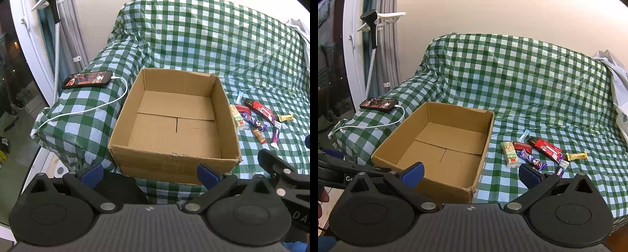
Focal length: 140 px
farthest of point [44, 85] and the phone seen at [88, 79]	Point [44, 85]
measured depth of the empty open cardboard box seen at [175, 124]	0.45 m
depth reading for point [242, 99]	0.56 m
